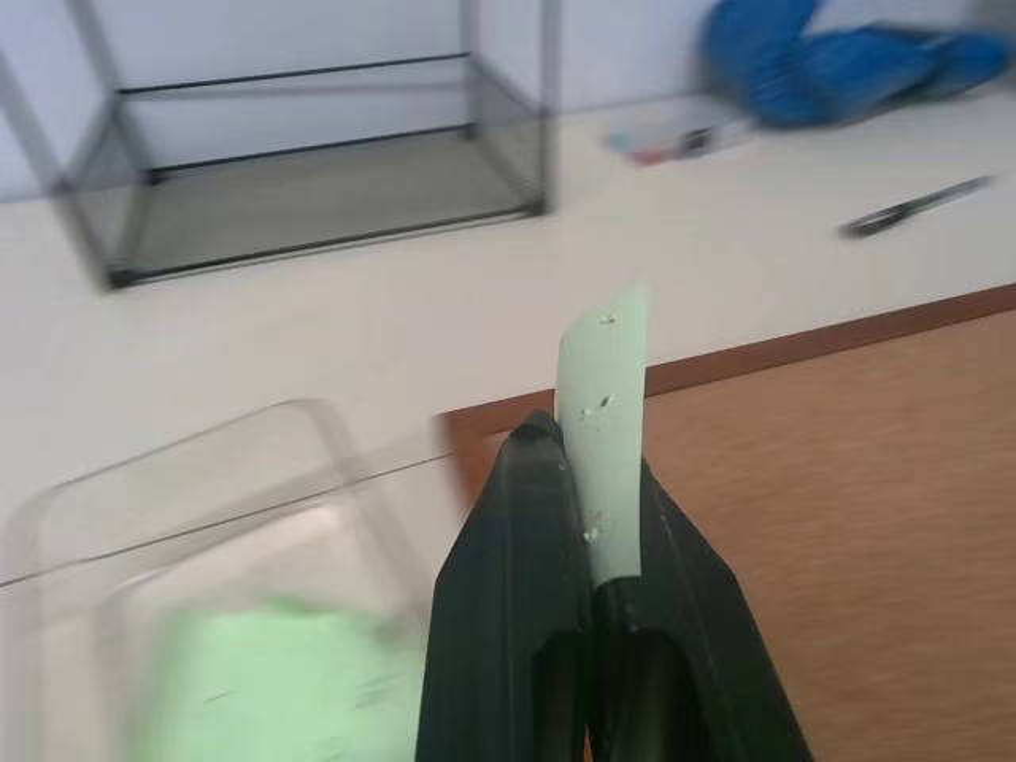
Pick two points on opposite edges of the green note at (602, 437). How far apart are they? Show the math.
True size ≈ 1.0 cm
Opposite edges: (564, 437), (642, 439)
Size in the image = √((642 - 564)² + (439 - 437)²) = 78 px
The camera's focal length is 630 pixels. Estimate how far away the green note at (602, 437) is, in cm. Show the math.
Distance = focal length · true size / size in the image = 630 · 1.0 / 78 = 8.1 cm
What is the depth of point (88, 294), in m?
0.38
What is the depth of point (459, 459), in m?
0.26
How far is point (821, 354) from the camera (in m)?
0.30
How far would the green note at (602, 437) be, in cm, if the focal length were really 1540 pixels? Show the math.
Distance = focal length · true size / size in the image = 1540 · 1.0 / 78 = 19.7 cm
